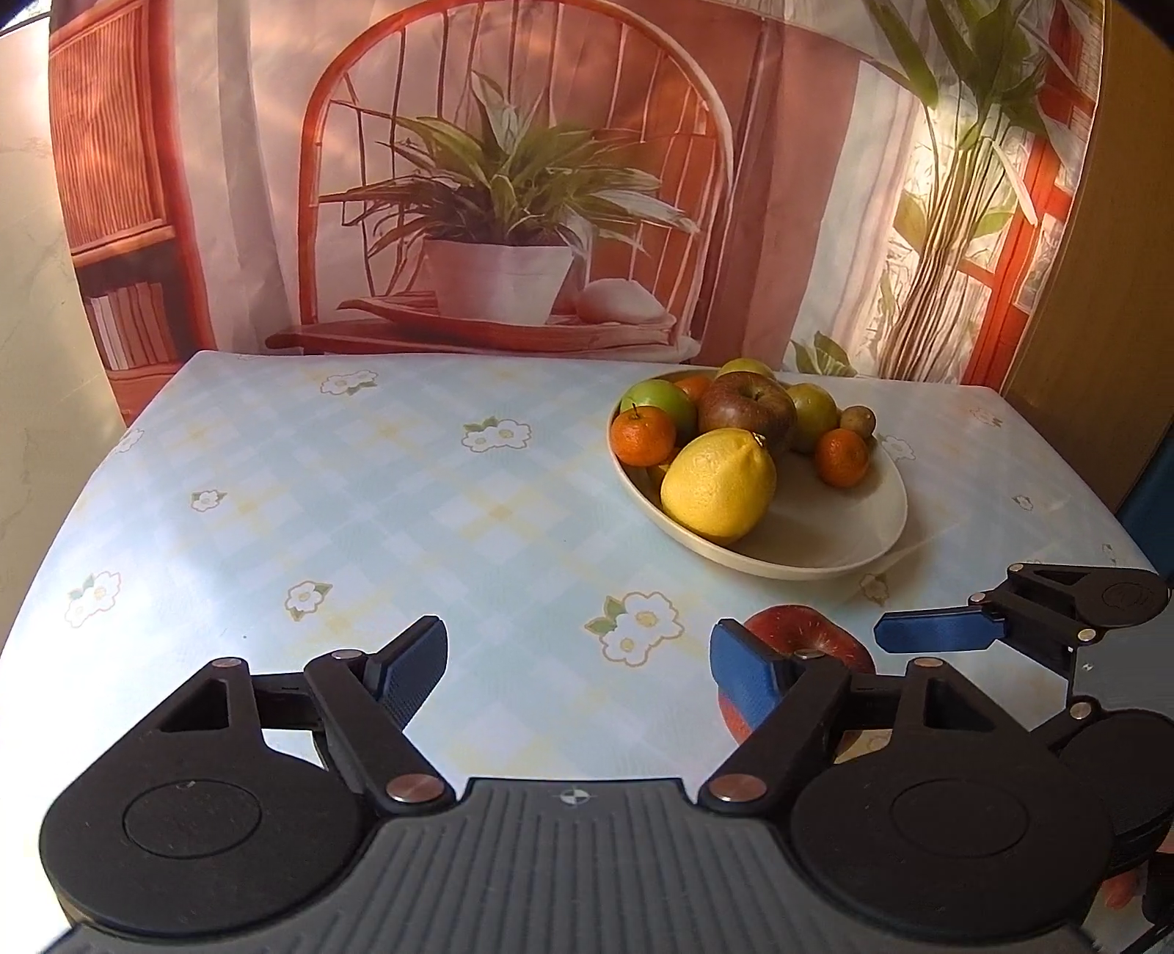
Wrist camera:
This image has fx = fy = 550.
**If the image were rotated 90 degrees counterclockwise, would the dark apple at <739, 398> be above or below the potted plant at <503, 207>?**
above

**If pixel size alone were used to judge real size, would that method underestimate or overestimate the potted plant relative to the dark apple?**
underestimate

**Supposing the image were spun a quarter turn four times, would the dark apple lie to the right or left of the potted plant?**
right

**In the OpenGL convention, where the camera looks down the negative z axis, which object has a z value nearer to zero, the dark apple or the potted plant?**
the dark apple

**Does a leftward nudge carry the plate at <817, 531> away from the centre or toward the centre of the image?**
toward the centre

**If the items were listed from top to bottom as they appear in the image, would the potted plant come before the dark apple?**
yes

